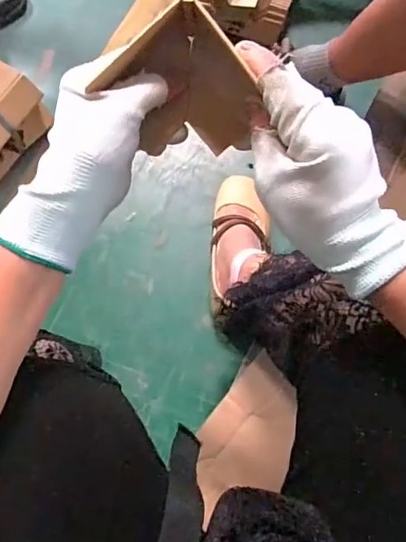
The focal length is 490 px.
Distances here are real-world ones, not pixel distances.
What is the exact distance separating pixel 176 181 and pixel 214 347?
0.920 feet

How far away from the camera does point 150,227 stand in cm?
79.4

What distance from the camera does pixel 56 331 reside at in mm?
741

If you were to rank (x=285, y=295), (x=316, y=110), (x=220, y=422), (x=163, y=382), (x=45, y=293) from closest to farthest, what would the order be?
(x=316, y=110) < (x=45, y=293) < (x=285, y=295) < (x=220, y=422) < (x=163, y=382)

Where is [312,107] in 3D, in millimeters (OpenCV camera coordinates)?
(59, -88, 257)

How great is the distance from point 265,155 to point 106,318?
0.522m

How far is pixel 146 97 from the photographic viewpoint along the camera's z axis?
0.930 ft

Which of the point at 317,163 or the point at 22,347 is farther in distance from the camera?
the point at 22,347

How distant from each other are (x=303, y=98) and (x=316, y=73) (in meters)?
0.537

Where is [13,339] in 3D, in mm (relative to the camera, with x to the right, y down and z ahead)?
(-115, 41, 293)

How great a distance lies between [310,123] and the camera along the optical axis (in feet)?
0.839

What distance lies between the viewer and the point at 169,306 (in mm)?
763

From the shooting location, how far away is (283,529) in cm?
40.1

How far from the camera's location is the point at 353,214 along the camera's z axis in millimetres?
276

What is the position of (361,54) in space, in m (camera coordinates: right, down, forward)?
(0.205, -0.279, 0.616)

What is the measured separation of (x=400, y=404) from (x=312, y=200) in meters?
0.214

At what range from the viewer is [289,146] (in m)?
0.267

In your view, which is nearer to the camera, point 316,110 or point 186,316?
point 316,110

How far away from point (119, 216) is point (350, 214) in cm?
55.4

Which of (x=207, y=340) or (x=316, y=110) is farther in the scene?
(x=207, y=340)

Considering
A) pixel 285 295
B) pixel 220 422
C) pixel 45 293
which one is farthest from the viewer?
pixel 220 422

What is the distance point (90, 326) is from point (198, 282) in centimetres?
18.1

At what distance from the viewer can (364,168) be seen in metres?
0.273
